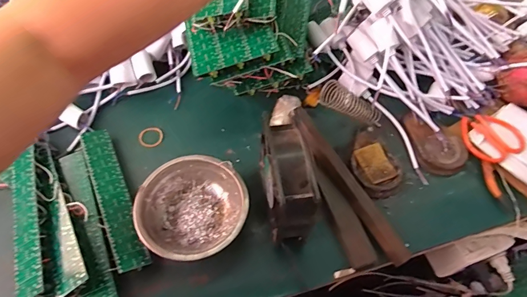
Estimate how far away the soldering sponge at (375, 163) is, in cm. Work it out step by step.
Endpoints: (364, 146), (385, 181)
Actual size ≈ 5.5 cm
Size in pixels = √((385 − 364)² + (181 − 146)²) = 41 px
Focal length ≈ 360 px
Distance = focal length × actual size ÷ size in pixels = 360 × 5.5 ÷ 41 = 48.3 cm
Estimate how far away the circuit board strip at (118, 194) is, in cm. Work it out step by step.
Endpoints: (90, 131), (136, 269)
Actual size ≈ 18.0 cm
Size in pixels = √((136 − 90)² + (269 − 131)²) = 145 px
Distance = focal length × actual size ÷ size in pixels = 360 × 18.0 ÷ 145 = 44.7 cm
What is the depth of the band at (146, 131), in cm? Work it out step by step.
Endpoints: (137, 137), (164, 136)
Actual size ≈ 3.7 cm
Size in pixels = √((164 − 137)² + (137 − 136)²) = 27 px
Distance = focal length × actual size ÷ size in pixels = 360 × 3.7 ÷ 27 = 49.3 cm
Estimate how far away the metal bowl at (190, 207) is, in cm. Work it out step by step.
Endpoints: (132, 207), (249, 207)
Actual size ≈ 14.1 cm
Size in pixels = 249 − 132 = 117 px
Distance = focal length × actual size ÷ size in pixels = 360 × 14.1 ÷ 117 = 43.4 cm
